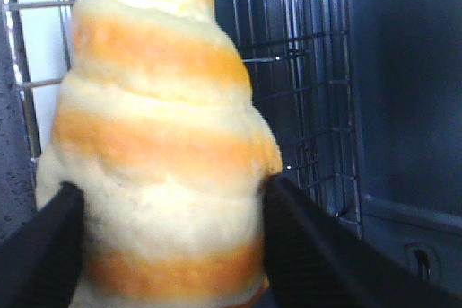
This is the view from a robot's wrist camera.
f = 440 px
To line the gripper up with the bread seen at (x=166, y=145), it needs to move 0.4 centimetres left.
